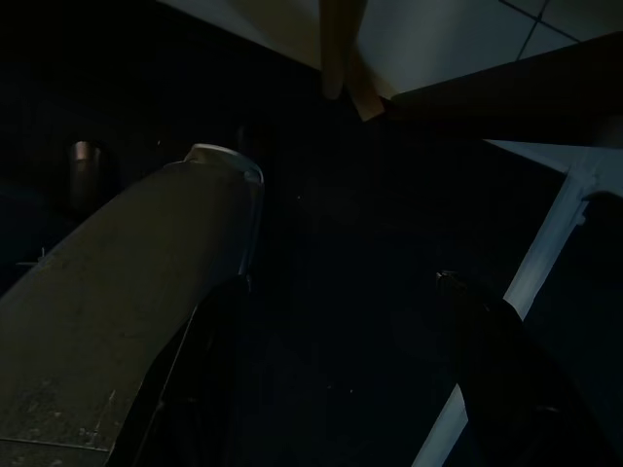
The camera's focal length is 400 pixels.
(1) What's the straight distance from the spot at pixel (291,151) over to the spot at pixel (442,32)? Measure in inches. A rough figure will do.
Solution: roughly 11 inches
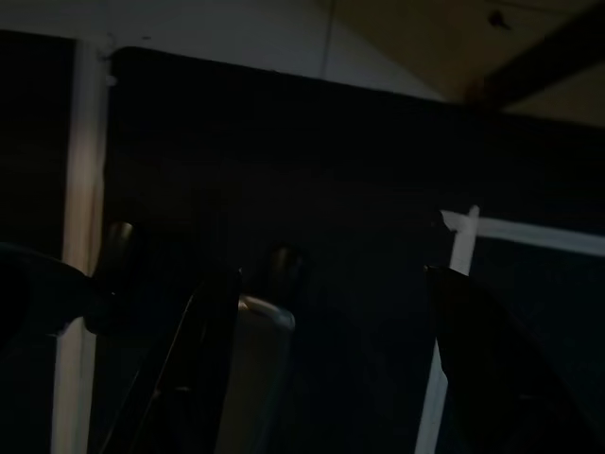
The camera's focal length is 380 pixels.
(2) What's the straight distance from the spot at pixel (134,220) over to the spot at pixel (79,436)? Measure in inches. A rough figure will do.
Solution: roughly 15 inches
